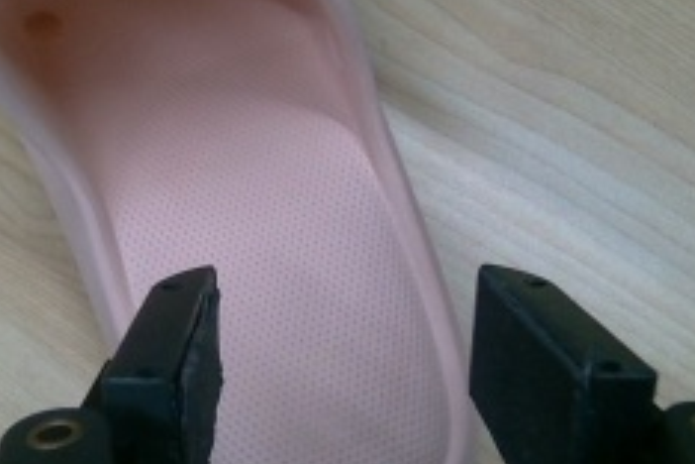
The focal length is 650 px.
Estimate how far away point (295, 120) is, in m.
0.175
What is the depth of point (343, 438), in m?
0.154
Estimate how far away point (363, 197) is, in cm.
16.8
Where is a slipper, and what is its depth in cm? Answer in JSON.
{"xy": [164, 46], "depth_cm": 18.7}
